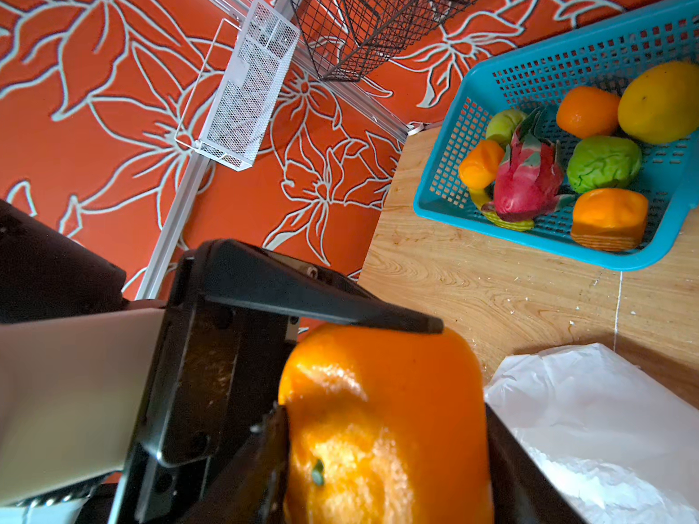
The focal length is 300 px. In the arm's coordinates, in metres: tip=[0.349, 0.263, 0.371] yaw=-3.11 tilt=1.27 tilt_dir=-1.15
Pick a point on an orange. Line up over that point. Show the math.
Orange: at (380, 397)
Spot straight below the gripper: (652, 448)
Offset right in the image ~ 0.022 m, after correcting for the viewing angle (in raw pixels, the point is left of the landing spot)
Offset up in the image ~ 0.000 m
Image right, in the arm's axes = (cos(yaw), sin(yaw)) = (cos(-3.11), sin(-3.11)) = (-1.000, -0.032)
Image up, in the arm's axes = (-sin(yaw), cos(yaw)) = (0.032, -1.000)
Move = offset right * image right + offset up * image up = 0.022 * (-1.000, -0.032) + 0.000 * (0.032, -1.000) = (-0.022, -0.001) m
New position = tip + move = (0.349, 0.263) + (-0.022, -0.001) = (0.327, 0.262) m
Distance to move = sqrt((-0.022)**2 + (-0.001)**2) = 0.022 m
Lined up already (within 0.02 m)? 0.022 >= 0.02, so no
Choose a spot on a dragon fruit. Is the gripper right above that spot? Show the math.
Dragon fruit: at (530, 174)
Spot straight below the gripper: (652, 448)
Offset right in the image ~ -0.001 m
Offset up in the image ~ 0.279 m
Image right, in the arm's axes = (cos(yaw), sin(yaw)) = (cos(-3.11), sin(-3.11)) = (-1.000, -0.032)
Image up, in the arm's axes = (-sin(yaw), cos(yaw)) = (0.032, -1.000)
Move = offset right * image right + offset up * image up = -0.001 * (-1.000, -0.032) + 0.279 * (0.032, -1.000) = (0.010, -0.279) m
New position = tip + move = (0.349, 0.263) + (0.010, -0.279) = (0.359, -0.016) m
Distance to move = sqrt(0.010**2 + (-0.279)**2) = 0.279 m
Lined up (within 0.02 m)? 0.279 >= 0.02, so no
